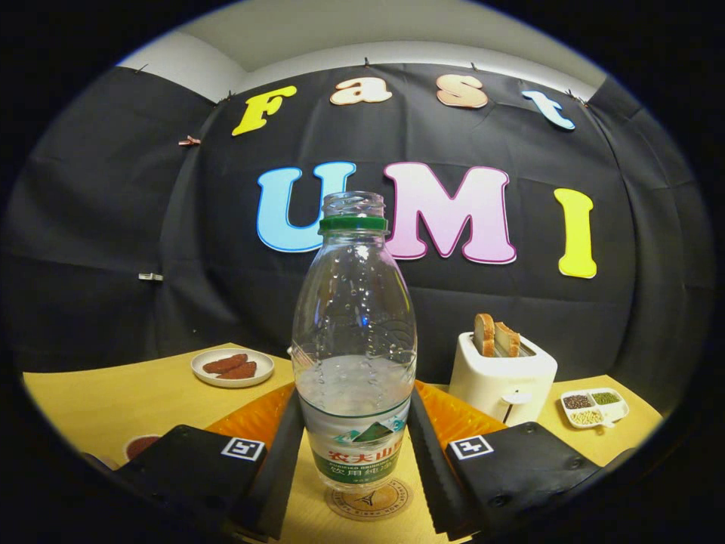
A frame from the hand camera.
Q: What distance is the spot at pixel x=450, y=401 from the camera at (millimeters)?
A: 104
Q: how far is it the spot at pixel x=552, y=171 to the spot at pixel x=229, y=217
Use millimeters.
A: 1075
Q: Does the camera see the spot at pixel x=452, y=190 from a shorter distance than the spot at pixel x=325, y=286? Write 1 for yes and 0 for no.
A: 0
